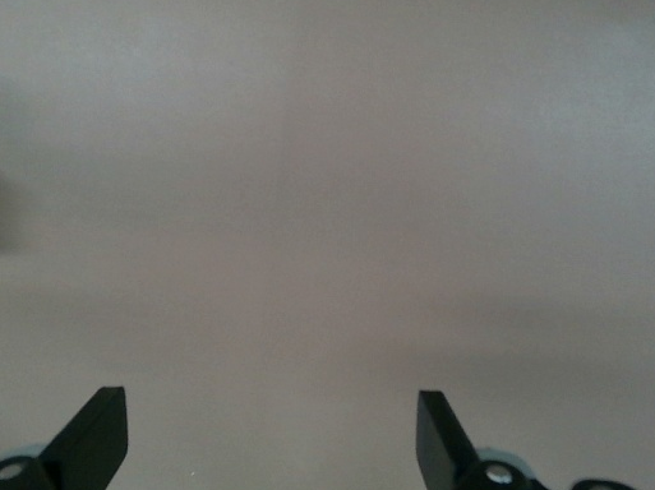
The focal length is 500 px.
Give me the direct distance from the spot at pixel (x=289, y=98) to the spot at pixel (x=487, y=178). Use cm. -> 24.7
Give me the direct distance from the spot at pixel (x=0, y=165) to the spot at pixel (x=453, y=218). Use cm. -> 54.9
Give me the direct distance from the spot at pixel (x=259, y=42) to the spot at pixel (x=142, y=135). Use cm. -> 17.6
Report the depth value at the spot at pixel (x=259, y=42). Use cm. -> 54.9
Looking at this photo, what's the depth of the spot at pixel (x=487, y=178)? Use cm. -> 57.9
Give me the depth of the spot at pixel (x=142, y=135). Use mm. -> 570
